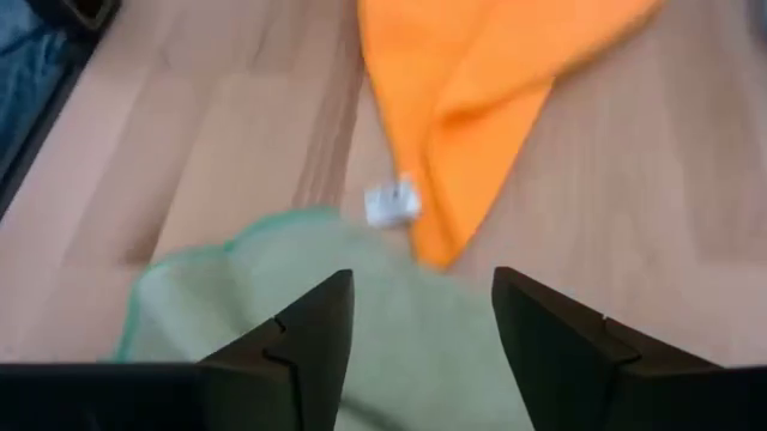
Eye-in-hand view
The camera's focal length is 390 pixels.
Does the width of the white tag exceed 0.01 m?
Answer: Yes
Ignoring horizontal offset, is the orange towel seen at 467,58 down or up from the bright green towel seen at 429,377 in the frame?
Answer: up
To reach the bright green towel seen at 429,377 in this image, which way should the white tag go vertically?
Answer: down
